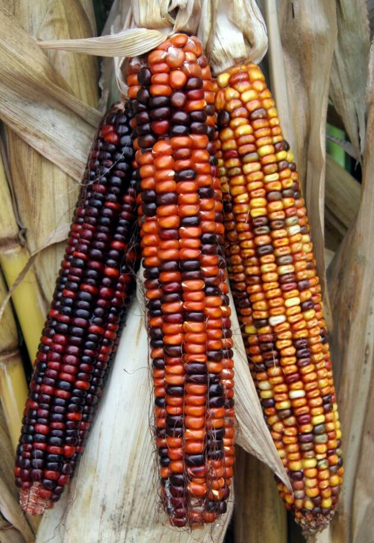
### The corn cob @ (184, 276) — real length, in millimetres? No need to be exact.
202mm

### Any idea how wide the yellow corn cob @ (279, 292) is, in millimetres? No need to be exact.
38mm

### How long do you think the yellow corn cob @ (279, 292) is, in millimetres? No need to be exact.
212mm

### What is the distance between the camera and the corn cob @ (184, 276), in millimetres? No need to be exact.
298mm

